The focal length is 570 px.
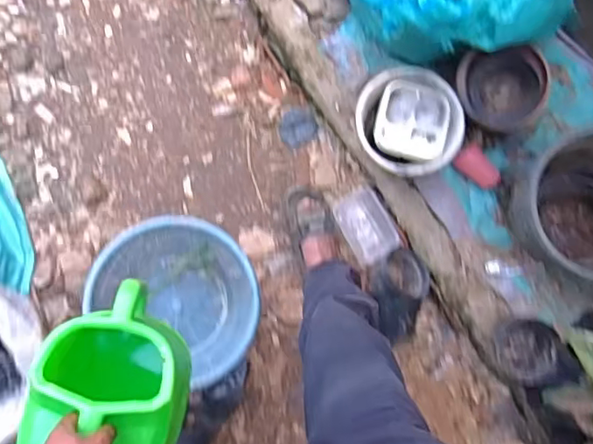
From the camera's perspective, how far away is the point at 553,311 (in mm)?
1426

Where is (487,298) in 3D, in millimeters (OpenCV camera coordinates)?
(478, 190, 1422)

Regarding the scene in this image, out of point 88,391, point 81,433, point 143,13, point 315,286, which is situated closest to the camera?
point 81,433

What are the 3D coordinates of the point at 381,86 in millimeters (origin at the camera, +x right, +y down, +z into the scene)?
(199, -318, 1312)

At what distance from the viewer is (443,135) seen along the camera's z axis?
1.332 metres

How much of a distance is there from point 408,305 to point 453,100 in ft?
1.633

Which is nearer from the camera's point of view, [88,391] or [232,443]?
[88,391]

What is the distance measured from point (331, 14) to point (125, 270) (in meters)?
0.877

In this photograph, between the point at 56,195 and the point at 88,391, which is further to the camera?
the point at 56,195

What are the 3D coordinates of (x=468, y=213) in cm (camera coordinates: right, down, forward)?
(44.2, -2.2, 145.4)

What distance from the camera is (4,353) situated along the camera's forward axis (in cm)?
103.8

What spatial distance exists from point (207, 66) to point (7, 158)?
0.571 meters

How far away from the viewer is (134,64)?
1547 mm

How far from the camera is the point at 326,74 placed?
149.1 centimetres

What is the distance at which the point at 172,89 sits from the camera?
1.544 m

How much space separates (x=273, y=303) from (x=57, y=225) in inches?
23.07

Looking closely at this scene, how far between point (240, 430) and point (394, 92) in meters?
0.900

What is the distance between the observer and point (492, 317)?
4.641 feet

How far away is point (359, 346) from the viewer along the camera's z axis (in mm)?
800

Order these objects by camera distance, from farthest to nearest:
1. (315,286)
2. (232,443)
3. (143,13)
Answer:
(143,13), (232,443), (315,286)

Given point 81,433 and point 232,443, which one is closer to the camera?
point 81,433

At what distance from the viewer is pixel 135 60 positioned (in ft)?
5.082

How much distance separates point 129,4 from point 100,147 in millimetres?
412
